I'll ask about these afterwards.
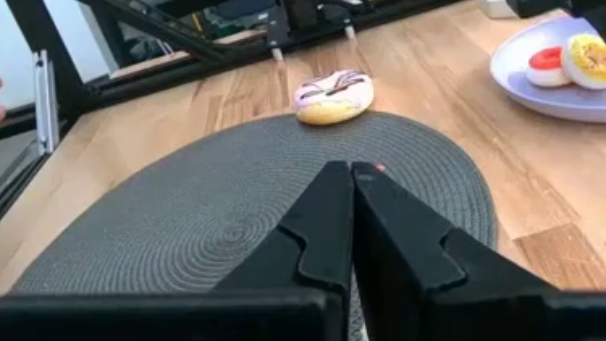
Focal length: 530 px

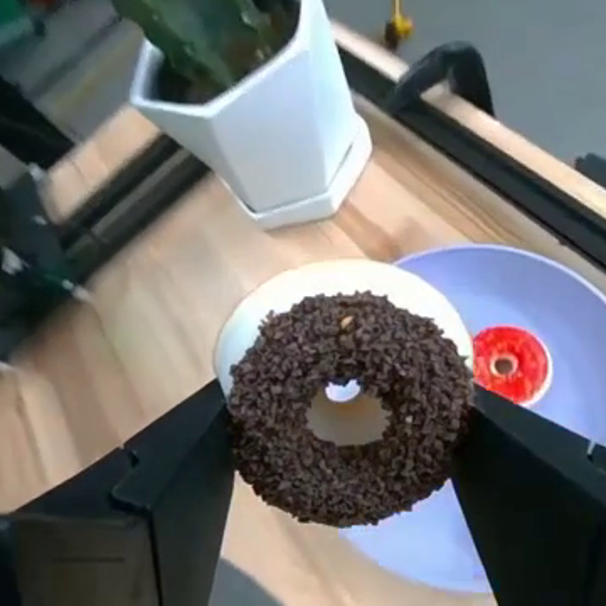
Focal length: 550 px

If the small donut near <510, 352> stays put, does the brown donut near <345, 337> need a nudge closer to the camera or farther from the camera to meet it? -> farther
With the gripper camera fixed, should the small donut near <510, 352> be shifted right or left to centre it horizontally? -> left
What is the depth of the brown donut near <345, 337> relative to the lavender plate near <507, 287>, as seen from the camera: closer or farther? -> closer
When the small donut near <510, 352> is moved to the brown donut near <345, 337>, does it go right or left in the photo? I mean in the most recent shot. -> left
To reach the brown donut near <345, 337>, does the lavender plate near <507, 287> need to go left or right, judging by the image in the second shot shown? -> left
